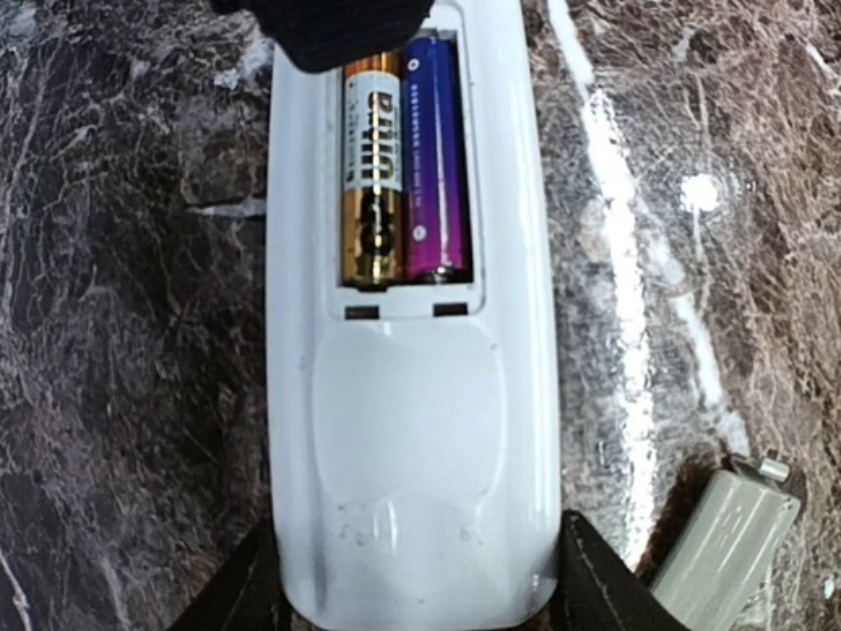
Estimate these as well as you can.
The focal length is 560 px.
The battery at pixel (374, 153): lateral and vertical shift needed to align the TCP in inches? left 0.3 inches, up 2.5 inches
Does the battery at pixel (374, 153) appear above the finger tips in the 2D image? yes
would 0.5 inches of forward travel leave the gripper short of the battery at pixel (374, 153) yes
